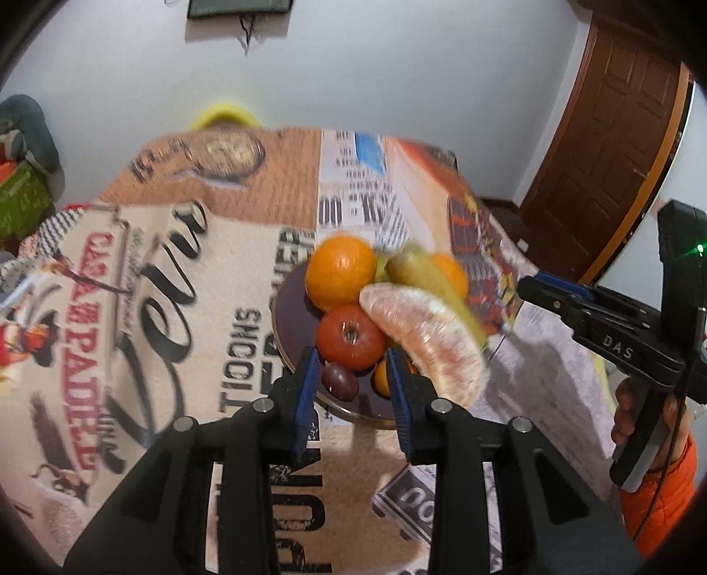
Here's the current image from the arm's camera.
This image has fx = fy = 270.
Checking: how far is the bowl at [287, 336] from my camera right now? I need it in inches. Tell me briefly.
About 7.7 inches from the camera.
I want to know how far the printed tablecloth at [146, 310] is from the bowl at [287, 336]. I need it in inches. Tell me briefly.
About 4.8 inches, straight-line.
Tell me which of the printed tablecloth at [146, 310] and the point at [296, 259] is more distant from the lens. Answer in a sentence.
That would be the point at [296, 259].
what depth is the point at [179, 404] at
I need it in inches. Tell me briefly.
Somewhere near 5.9 inches.
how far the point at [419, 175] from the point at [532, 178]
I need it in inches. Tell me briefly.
Somewhere around 75.0 inches.
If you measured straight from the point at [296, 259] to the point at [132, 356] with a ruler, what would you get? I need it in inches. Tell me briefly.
Best guess: 7.3 inches.
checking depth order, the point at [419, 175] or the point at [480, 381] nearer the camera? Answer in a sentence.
The point at [480, 381] is in front.
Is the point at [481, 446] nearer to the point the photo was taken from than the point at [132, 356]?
Yes
